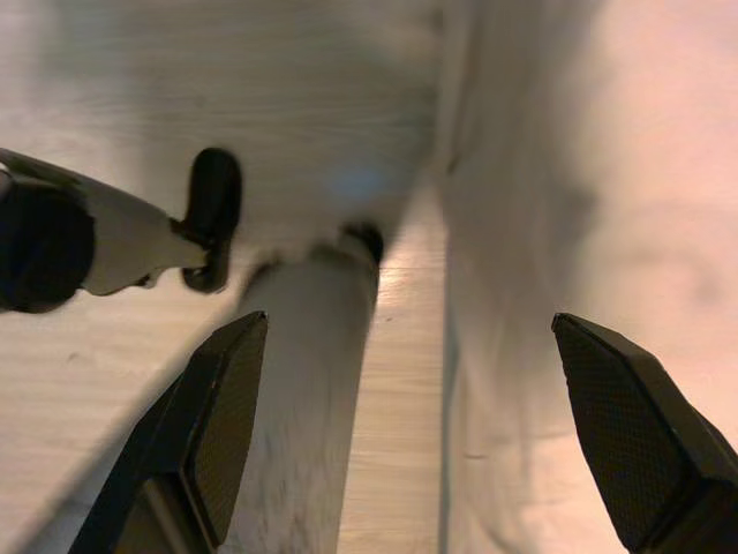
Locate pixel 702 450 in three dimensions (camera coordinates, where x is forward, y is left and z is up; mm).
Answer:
(69, -50, -27)

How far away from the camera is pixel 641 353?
0.088m

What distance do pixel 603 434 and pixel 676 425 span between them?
0.020 m

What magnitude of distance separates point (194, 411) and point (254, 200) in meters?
0.573

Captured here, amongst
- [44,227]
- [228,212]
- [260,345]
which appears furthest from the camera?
[228,212]

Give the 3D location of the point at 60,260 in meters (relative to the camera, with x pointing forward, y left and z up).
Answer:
(0.305, 0.202, 0.006)

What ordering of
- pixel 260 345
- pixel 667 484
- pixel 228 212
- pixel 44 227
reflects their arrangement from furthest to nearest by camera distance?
1. pixel 228 212
2. pixel 44 227
3. pixel 260 345
4. pixel 667 484

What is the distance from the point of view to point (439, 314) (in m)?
0.628

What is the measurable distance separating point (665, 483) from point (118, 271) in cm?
40.5

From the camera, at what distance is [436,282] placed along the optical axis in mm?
621

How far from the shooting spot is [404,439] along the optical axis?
656mm

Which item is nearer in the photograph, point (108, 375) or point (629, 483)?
point (629, 483)

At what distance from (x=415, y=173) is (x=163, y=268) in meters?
0.324

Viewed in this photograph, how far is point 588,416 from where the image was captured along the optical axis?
0.322ft

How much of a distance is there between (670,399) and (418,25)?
574 millimetres

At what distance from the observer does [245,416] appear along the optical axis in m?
0.093

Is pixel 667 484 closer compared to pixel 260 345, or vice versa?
pixel 667 484

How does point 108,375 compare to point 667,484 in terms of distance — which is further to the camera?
point 108,375

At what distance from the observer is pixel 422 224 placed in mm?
619

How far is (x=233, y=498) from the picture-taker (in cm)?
8.4

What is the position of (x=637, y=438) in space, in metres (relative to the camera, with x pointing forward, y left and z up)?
(0.080, -0.047, -0.029)

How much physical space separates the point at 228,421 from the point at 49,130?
69.8 centimetres

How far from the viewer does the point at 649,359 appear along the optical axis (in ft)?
0.283
